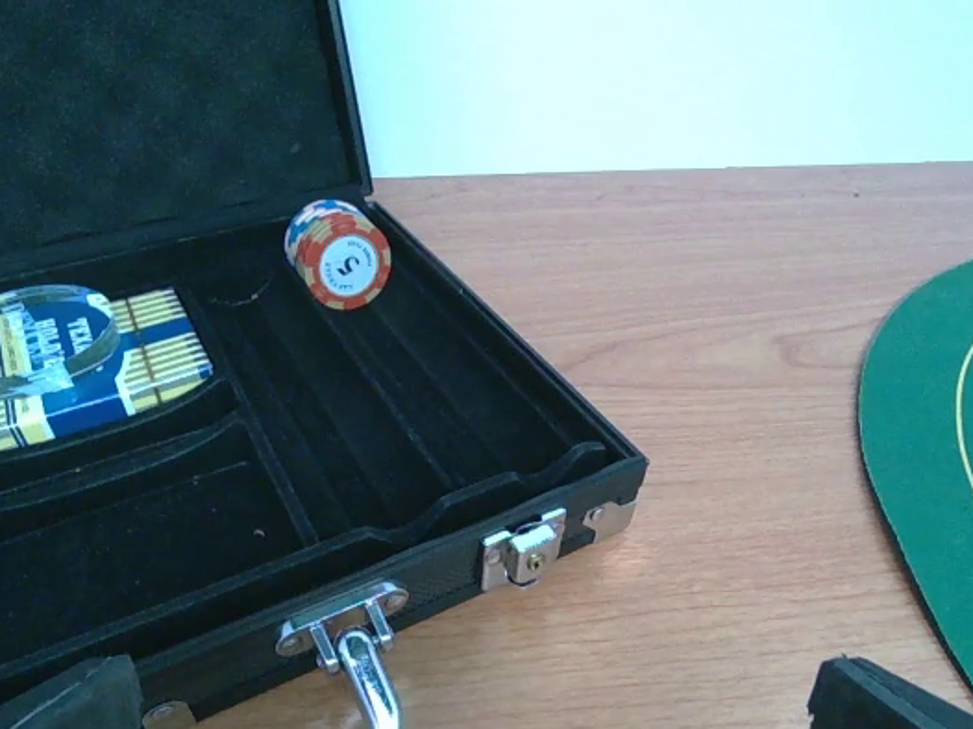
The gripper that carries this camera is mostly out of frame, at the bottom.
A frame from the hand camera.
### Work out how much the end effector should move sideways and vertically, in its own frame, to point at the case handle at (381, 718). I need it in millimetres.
22 left and 60 down

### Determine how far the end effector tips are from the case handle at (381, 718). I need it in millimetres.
86

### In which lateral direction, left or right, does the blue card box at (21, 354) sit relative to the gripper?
left

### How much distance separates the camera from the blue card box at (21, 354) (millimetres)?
253

